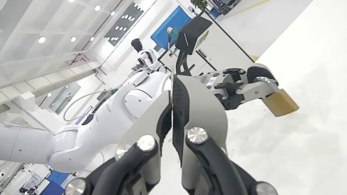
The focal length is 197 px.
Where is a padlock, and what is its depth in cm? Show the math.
Position in the image: (281, 103)
Edge pixels: (271, 112), (290, 96)
Size in the image = sqrt((290 - 271)^2 + (112 - 96)^2) = 25 px
True size: about 3.6 cm
Distance = focal length * true size / size in the image = 197 * 3.6 / 25 = 28.4 cm
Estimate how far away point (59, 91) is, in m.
5.80
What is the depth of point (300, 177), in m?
0.23
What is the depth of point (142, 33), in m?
5.83
